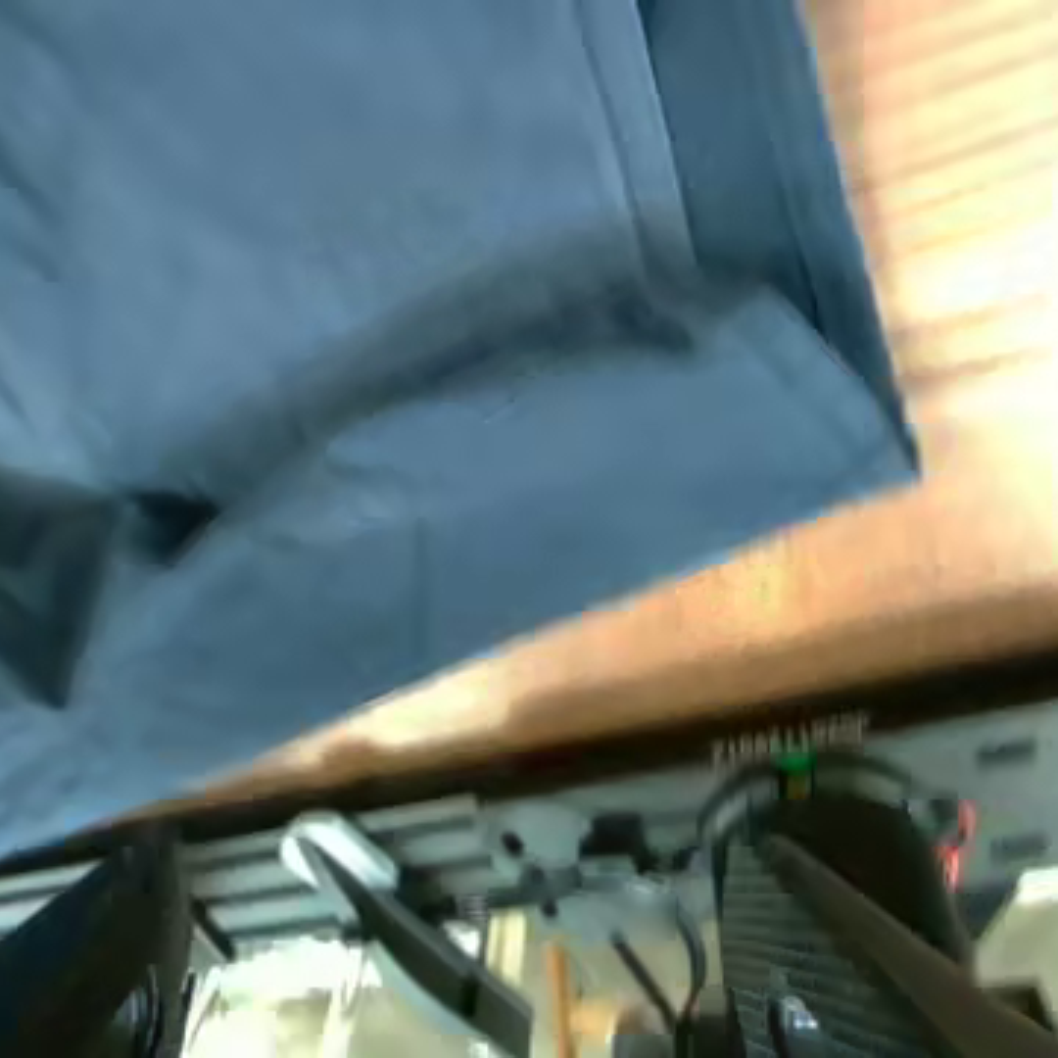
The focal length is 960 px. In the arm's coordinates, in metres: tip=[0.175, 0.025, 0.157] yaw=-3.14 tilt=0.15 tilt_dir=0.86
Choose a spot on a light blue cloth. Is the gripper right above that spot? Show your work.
Light blue cloth: at (183, 351)
Where the gripper would land: (550, 318)
Offset right in the image ≈ -0.098 m
Offset up in the image ≈ -0.013 m
Image right, in the arm's axes = (cos(yaw), sin(yaw)) = (cos(-3.14), sin(-3.14)) = (-1.000, -0.002)
Image up, in the arm's axes = (-sin(yaw), cos(yaw)) = (0.002, -1.000)
Move = offset right * image right + offset up * image up = -0.098 * (-1.000, -0.002) + (-0.013) * (0.002, -1.000) = (0.098, 0.013) m
Target = tip + move = (0.175, 0.025) + (0.098, 0.013) = (0.273, 0.038) m
Distance to move = sqrt(0.098^2 + 0.013^2) = 0.099 m
Lined up (within 0.02 m)? 0.099 >= 0.02, so no
